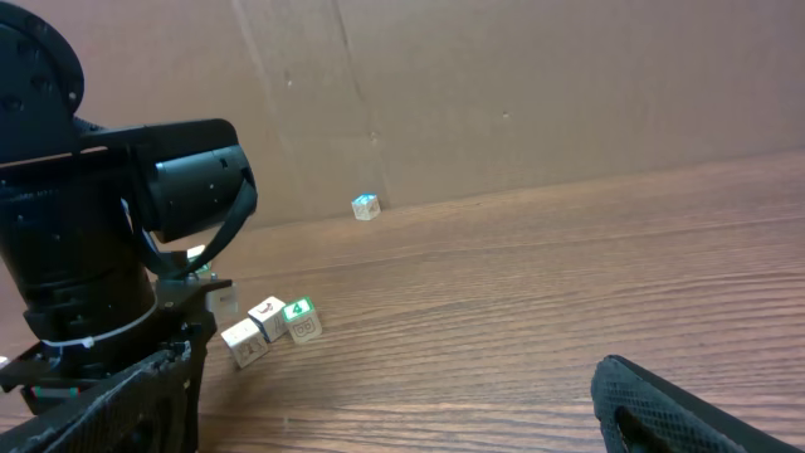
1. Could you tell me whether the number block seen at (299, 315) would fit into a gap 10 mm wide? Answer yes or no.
No.
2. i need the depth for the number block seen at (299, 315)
Roughly 15.6 in.
